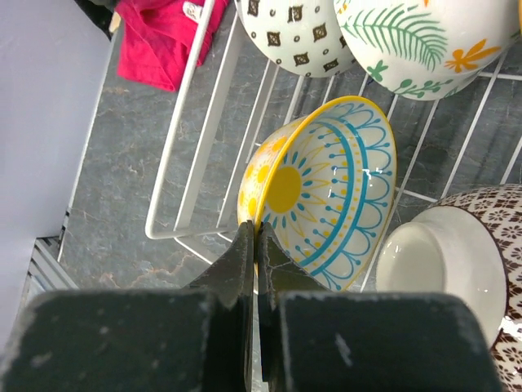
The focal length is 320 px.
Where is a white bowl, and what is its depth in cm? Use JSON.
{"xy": [425, 48], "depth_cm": 15.3}
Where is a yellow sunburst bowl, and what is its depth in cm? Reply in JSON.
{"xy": [318, 181], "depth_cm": 21.6}
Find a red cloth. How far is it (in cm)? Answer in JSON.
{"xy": [158, 34], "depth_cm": 39.6}
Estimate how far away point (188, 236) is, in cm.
25.3
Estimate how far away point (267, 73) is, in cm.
27.1
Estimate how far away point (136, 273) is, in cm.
44.0
